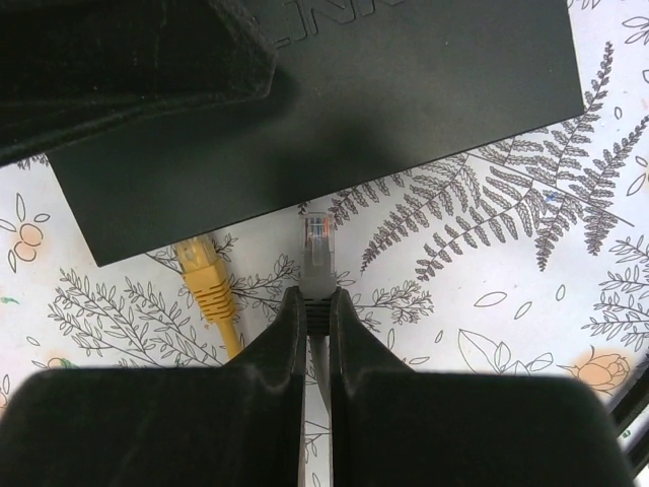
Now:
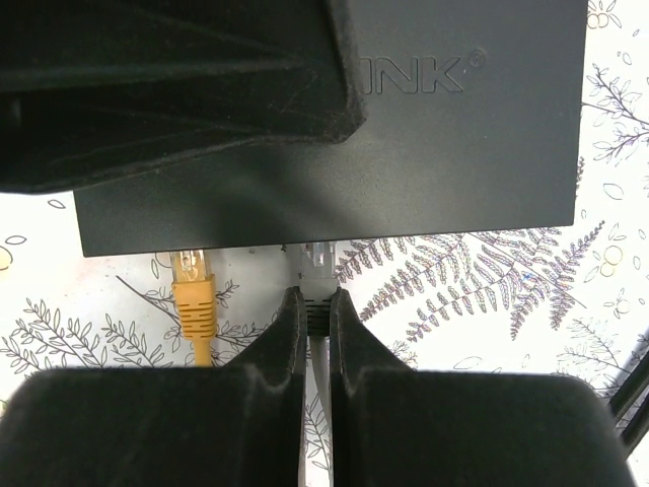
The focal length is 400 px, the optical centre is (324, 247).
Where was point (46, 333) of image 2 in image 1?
[80, 298]
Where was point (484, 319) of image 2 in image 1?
[503, 249]
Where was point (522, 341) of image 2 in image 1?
[554, 271]
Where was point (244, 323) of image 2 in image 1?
[249, 274]
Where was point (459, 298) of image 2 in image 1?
[471, 229]
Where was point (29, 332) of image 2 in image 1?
[68, 298]
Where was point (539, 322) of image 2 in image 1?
[573, 247]
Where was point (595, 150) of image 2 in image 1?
[628, 30]
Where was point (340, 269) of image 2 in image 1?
[334, 211]
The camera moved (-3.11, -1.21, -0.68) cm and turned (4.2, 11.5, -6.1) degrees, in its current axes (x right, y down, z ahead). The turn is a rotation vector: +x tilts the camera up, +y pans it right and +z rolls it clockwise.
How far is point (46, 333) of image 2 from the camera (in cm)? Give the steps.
Match in image 1: (80, 298)
Lens distortion: small
With the camera's turn undone = (80, 298) rotated by (-4.2, -11.5, 6.1) degrees = (-58, 303)
Parallax in x = -58 - 46 = -104 px
Pixels from centre = -58 - 324 = -382 px
Depth = (focal length · move right - pixels from centre · move ahead) / parallax = (400 · (-3.11) - (-382) · (-0.68)) / (-104) = (-1244 - 259.76) / (-104) = -1503.76 / (-104) = 14.5 cm
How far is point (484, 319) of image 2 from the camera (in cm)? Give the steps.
Match in image 1: (503, 249)
Lens distortion: small
With the camera's turn undone = (503, 249) rotated by (-4.2, -11.5, 6.1) degrees = (412, 291)
Parallax in x = 412 - 484 = -72 px
Pixels from centre = 412 - 324 = 88 px
Depth = (focal length · move right - pixels from centre · move ahead) / parallax = (400 · (-3.11) - 88 · (-0.68)) / (-72) = (-1244 - (-59.84)) / (-72) = -1184.16 / (-72) = 16.4 cm
